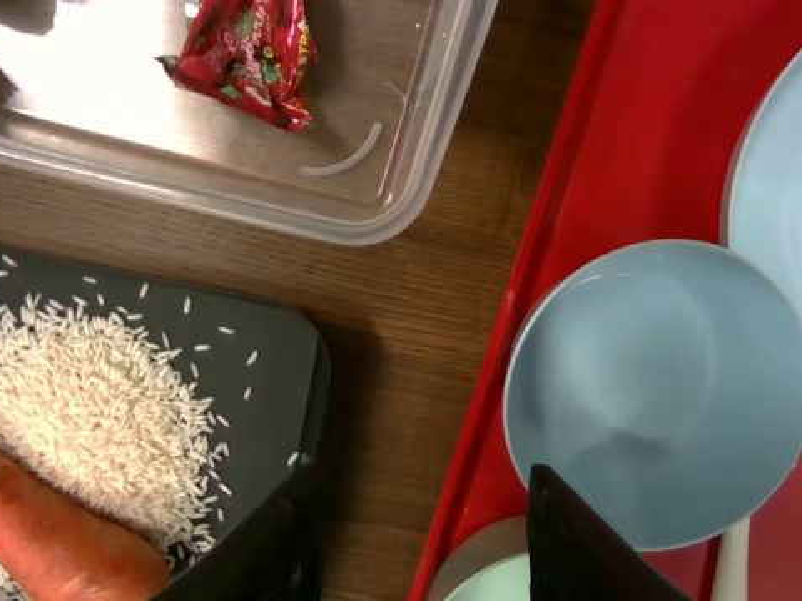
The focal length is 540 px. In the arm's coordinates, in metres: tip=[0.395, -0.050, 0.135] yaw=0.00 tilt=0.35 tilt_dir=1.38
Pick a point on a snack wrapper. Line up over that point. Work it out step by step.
Snack wrapper: pixel (249, 52)
Spot straight below the gripper: (405, 340)
Error right in the image ~ -0.055 m
Error up in the image ~ 0.108 m
Image right, in the arm's axes = (cos(yaw), sin(yaw)) = (cos(0.00), sin(0.00)) = (1.000, 0.000)
Image up, in the arm's axes = (-sin(yaw), cos(yaw)) = (0.000, 1.000)
Move = error right * image right + error up * image up = -0.055 * (1.000, 0.000) + 0.108 * (0.000, 1.000) = (-0.055, 0.108) m
Goal = tip + move = (0.395, -0.050) + (-0.055, 0.108) = (0.340, 0.058) m
Distance to move = sqrt((-0.055)**2 + 0.108**2) = 0.121 m
Lined up before the move (within 0.02 m)? 0.121 >= 0.02, so no
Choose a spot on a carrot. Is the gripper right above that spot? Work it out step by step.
Carrot: pixel (71, 556)
Spot straight below the gripper: (405, 340)
Error right in the image ~ -0.131 m
Error up in the image ~ -0.080 m
Image right, in the arm's axes = (cos(yaw), sin(yaw)) = (cos(0.00), sin(0.00)) = (1.000, 0.000)
Image up, in the arm's axes = (-sin(yaw), cos(yaw)) = (0.000, 1.000)
Move = error right * image right + error up * image up = -0.131 * (1.000, 0.000) + (-0.080) * (0.000, 1.000) = (-0.131, -0.080) m
Goal = tip + move = (0.395, -0.050) + (-0.131, -0.080) = (0.264, -0.130) m
Distance to move = sqrt((-0.131)**2 + (-0.080)**2) = 0.153 m
Lined up (within 0.02 m)? 0.153 >= 0.02, so no
